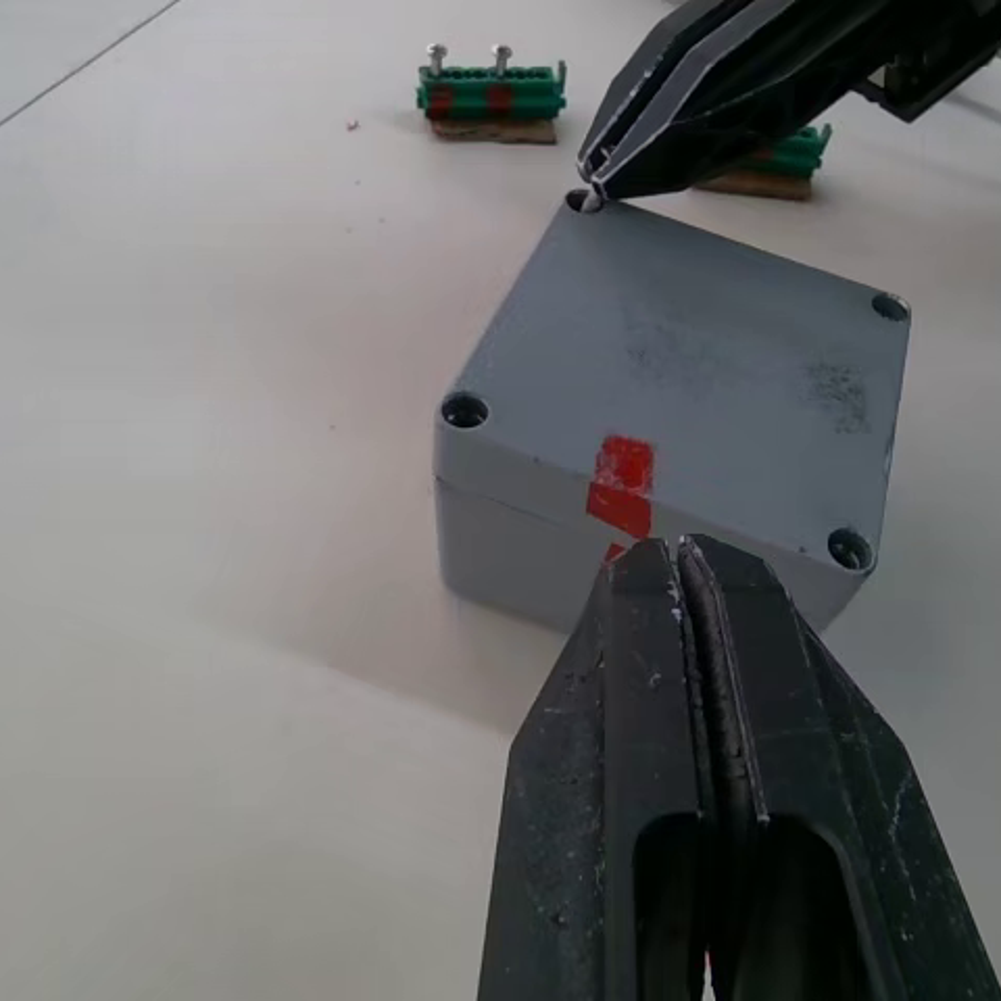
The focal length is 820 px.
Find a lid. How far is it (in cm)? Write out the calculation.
Position in the image: (689, 388)
Edges: (481, 344), (896, 416)
Size in the image = √((896 − 481)² + (416 − 344)²) = 421 px
Real size ≈ 6.9 cm
Distance = focal length × real size ÷ size in the image = 820 × 6.9 ÷ 421 = 13.4 cm
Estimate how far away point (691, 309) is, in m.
0.143
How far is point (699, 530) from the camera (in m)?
0.118
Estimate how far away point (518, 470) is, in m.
0.123
